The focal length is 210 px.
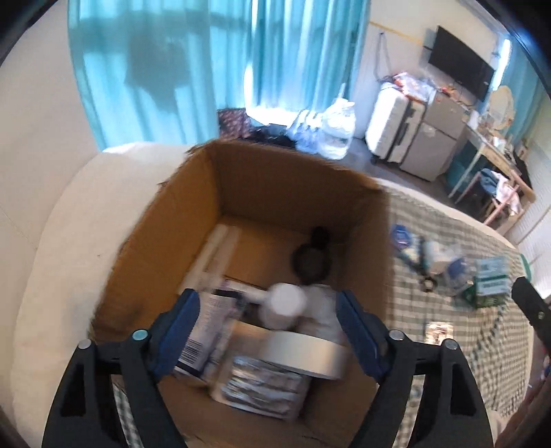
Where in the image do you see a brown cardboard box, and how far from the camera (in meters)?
(282, 172), 0.242 meters

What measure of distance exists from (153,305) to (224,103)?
1.644 m

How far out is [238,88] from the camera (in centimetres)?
145.4

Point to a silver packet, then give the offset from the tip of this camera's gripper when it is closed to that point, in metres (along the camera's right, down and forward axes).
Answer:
(262, 389), offset (-0.006, 0.135, 0.058)

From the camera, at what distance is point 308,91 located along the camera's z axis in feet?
5.180

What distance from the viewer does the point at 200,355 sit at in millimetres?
197

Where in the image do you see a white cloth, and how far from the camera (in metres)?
(320,300), 0.241 metres

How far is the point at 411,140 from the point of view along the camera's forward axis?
1.244 m

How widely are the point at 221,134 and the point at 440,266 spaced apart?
4.748 feet

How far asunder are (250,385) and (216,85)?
1627 millimetres

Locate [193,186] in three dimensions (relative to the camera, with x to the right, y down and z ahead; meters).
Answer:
(-0.088, -0.059, 0.237)

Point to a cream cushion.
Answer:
[62, 241]

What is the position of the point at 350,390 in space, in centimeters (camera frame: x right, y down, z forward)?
(7.1, 13.3, 13.6)

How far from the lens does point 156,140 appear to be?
0.741m

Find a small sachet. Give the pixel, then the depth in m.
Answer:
[436,333], 0.249 m

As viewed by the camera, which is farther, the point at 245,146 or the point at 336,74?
the point at 336,74

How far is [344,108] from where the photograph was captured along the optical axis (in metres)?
1.178

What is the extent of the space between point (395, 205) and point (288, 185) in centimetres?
25.2

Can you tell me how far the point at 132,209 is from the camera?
34.8cm

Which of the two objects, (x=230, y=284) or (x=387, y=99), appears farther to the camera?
(x=387, y=99)

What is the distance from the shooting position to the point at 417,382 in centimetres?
20.8

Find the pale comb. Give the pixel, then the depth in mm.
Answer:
(303, 348), 154 mm
